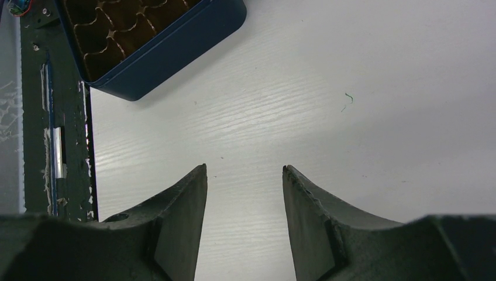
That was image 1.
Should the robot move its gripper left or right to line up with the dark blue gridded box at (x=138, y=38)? left
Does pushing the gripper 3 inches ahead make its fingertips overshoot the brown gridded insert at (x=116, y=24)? no
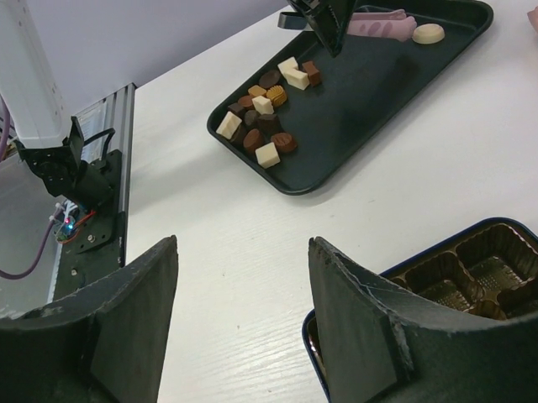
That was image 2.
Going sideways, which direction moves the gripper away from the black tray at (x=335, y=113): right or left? left
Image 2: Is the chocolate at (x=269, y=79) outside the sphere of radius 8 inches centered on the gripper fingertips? yes
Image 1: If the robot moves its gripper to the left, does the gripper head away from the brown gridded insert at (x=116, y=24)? no
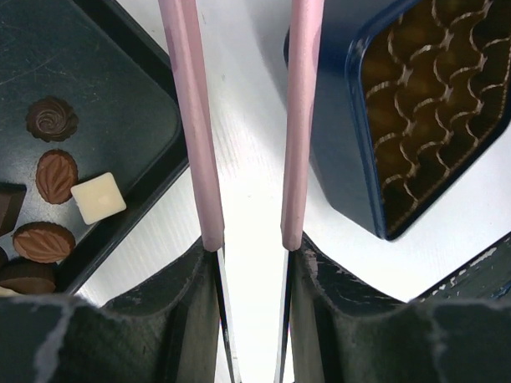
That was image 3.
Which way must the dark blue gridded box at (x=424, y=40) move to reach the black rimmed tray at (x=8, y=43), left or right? left
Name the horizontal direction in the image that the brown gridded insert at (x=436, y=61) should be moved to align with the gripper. left
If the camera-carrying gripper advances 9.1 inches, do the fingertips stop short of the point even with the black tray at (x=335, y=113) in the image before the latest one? yes
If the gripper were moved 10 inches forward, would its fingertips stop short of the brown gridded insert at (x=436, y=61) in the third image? no
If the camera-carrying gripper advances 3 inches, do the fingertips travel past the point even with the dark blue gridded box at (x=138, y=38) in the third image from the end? no
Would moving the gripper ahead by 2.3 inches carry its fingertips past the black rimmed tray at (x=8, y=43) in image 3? no
